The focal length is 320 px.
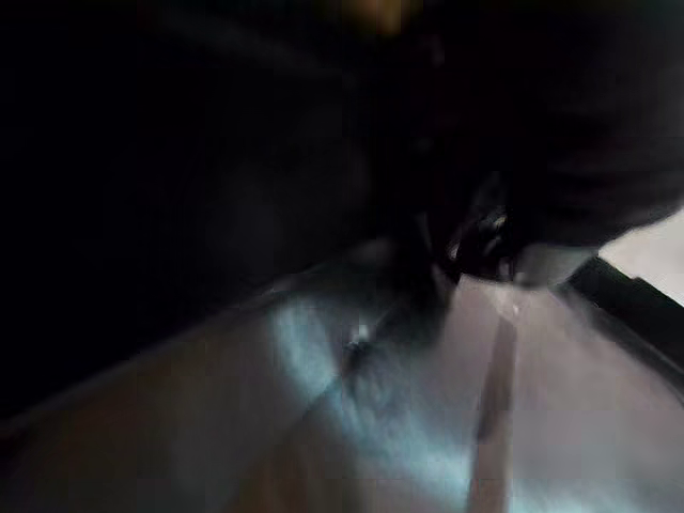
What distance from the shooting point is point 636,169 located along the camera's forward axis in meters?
0.07

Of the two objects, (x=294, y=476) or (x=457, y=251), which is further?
(x=457, y=251)

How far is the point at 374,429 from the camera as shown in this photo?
0.06 m

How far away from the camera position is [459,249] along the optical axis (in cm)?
9.2

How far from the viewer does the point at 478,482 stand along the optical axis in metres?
0.06

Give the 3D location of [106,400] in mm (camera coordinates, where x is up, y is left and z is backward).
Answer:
(-21, 39, -51)

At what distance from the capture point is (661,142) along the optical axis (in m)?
0.07

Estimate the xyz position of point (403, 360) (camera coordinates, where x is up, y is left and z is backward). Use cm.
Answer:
(-2.2, -1.2, -7.6)

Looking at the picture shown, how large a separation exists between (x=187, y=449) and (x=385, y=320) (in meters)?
0.05

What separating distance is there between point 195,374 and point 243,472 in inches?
0.86

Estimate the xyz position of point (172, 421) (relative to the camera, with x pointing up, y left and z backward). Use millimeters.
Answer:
(-29, 34, -61)

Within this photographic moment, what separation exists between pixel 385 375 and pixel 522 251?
45 mm

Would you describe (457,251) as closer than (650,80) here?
No

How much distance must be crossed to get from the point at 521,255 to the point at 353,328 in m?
0.05

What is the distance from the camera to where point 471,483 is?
0.06 metres

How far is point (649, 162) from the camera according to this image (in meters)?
0.07

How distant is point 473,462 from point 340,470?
2.7 centimetres

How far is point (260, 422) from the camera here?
0.180 feet

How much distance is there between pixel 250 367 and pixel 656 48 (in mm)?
99

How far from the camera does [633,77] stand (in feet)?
0.20
